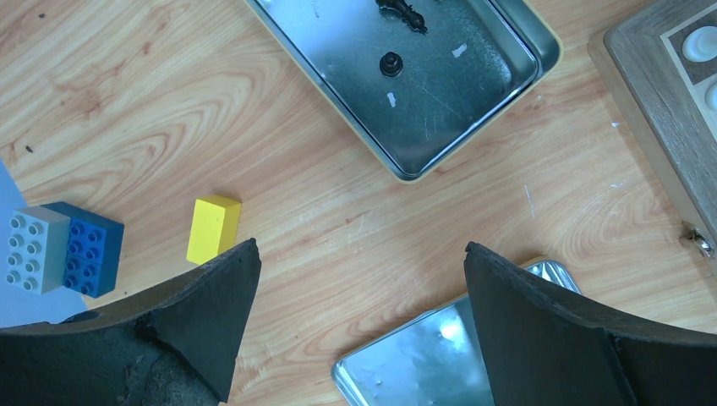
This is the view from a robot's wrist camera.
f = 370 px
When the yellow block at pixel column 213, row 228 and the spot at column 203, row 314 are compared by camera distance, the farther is the yellow block at pixel column 213, row 228.
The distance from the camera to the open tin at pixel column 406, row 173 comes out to 26 cm.
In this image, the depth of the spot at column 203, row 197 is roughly 27 cm.
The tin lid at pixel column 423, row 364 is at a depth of 28 cm.
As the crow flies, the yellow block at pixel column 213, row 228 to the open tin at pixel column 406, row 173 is 15 cm.
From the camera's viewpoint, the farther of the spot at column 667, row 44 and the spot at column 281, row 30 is the spot at column 281, row 30.
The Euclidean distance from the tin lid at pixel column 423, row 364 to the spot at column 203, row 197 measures 21 cm.
